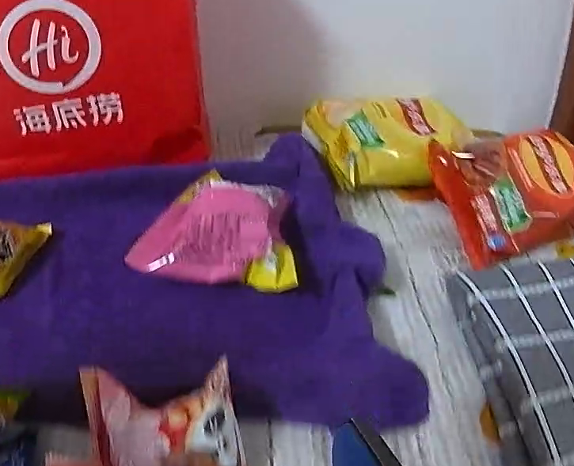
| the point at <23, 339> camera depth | 29.8 cm |
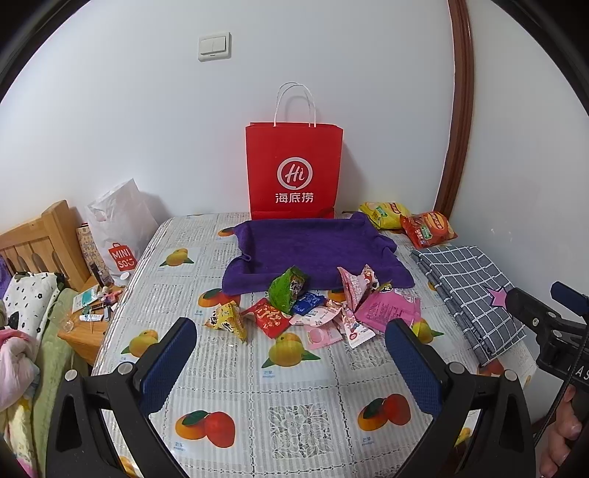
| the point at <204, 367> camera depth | 28.9 cm |
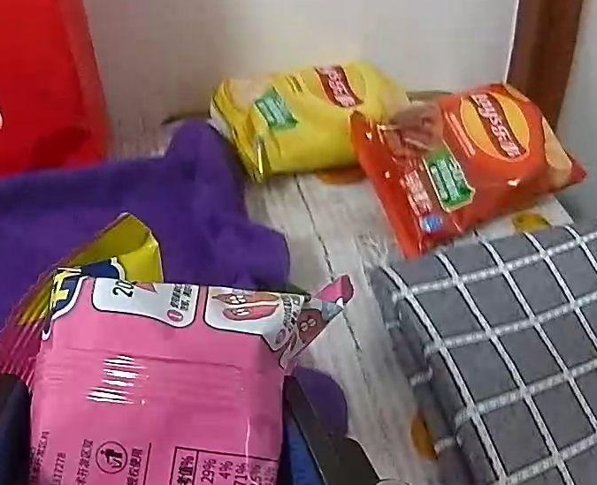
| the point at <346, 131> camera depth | 44.0 cm |
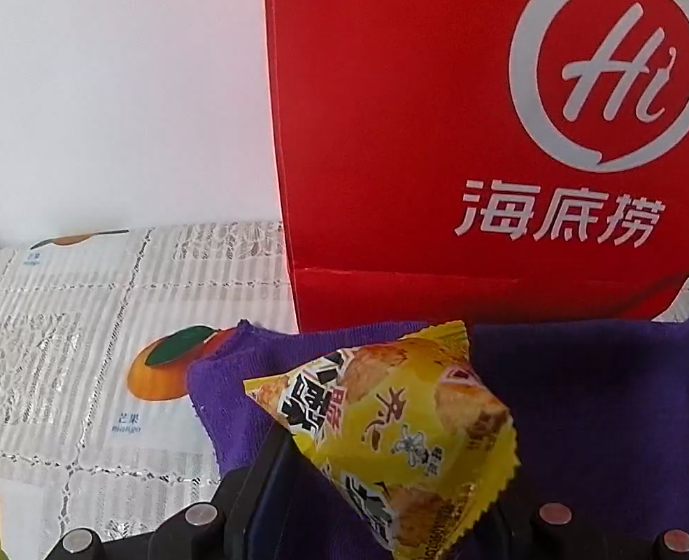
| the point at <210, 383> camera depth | 16.7 cm |
